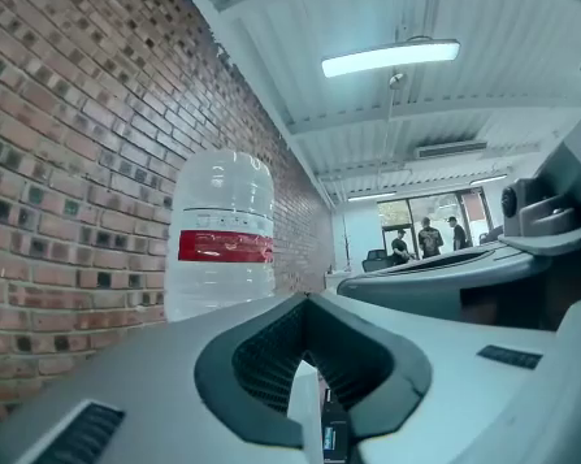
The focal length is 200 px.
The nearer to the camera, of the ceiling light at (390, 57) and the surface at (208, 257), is the surface at (208, 257).
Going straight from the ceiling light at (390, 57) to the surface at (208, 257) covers 1.7 metres.
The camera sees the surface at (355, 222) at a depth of 4.3 metres.
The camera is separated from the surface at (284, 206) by 1.9 metres.
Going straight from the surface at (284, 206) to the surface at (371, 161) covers 2.3 metres.
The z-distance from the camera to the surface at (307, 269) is 2.5 metres.
